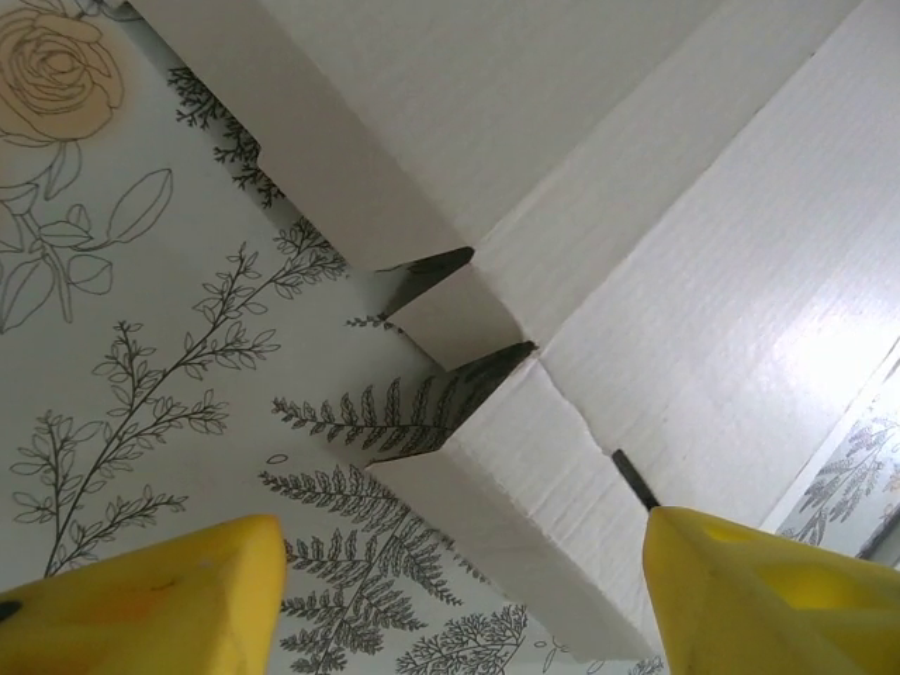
Could you work out the full three-part move from my fingertips to the paper box seen at (667, 176)? Answer in metres. Roughly is fine. Return JSON. Count right and down and forward as positive.
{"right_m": 0.05, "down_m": -0.05, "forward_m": 0.07}
